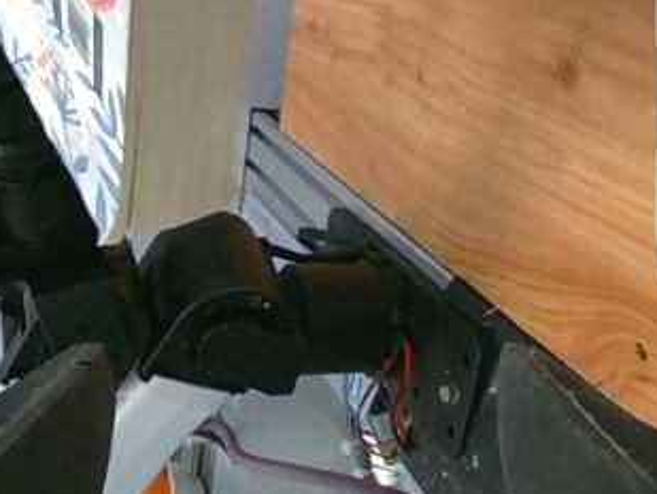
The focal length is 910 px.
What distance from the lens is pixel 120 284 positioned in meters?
0.410

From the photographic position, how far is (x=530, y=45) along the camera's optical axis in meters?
0.415

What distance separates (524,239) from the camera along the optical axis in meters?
0.419

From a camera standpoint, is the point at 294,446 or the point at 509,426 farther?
the point at 294,446

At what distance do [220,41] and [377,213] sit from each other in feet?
1.272

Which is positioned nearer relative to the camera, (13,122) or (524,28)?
(13,122)

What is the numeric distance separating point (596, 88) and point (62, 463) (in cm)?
30.7

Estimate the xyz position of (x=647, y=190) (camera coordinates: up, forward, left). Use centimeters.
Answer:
(2.1, 34.5, -11.9)

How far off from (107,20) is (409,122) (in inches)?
14.38

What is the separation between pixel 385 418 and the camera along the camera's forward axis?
0.526m

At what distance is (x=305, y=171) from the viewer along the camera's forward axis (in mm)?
673

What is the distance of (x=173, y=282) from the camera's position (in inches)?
17.69

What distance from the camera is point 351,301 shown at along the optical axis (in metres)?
0.491

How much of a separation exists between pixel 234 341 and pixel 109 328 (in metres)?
0.063

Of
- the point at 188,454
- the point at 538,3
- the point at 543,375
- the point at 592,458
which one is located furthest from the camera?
the point at 188,454

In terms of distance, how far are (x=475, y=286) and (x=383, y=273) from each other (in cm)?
6.6

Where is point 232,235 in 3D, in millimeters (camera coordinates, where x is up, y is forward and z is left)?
(6, 468, 49)

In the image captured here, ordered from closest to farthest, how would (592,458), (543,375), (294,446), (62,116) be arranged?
(592,458)
(543,375)
(62,116)
(294,446)

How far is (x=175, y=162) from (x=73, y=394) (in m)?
0.092

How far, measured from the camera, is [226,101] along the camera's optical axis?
19.6 cm

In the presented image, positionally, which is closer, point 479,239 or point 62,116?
point 62,116

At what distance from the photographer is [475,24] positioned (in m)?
0.459

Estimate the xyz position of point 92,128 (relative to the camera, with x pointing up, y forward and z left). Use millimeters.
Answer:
(27, 210, 55)
